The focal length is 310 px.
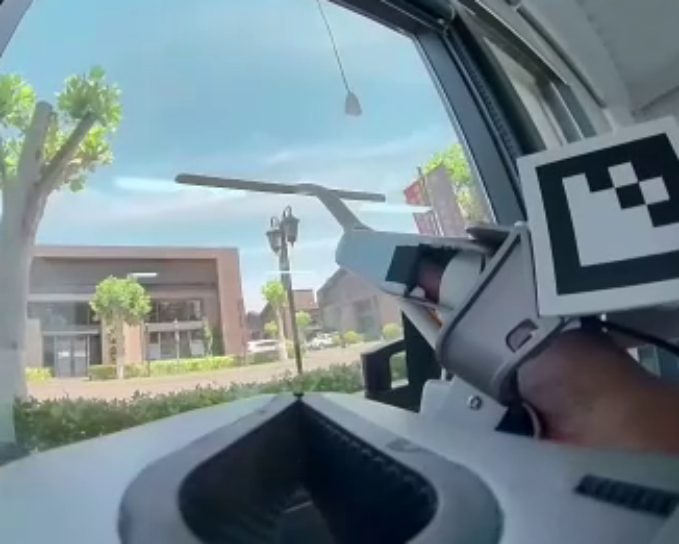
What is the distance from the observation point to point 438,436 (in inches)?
3.15

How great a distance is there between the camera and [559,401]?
0.102 meters

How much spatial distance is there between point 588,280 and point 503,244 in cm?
3.1

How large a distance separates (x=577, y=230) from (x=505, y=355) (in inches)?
1.83

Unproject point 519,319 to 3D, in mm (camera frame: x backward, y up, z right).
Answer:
(-98, -16, 59)

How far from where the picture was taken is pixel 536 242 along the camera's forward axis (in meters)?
0.099

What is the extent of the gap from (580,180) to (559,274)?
0.115 ft

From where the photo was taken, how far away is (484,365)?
0.103 metres

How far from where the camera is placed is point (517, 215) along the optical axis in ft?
1.790

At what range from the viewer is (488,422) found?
0.113 m

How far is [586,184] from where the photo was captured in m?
0.093

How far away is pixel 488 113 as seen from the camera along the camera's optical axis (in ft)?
1.882

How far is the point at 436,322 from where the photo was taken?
155 mm

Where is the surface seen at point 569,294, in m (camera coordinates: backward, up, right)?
(-0.087, -0.008, 0.070)

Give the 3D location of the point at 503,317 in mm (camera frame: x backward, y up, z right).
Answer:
(-103, -16, 55)
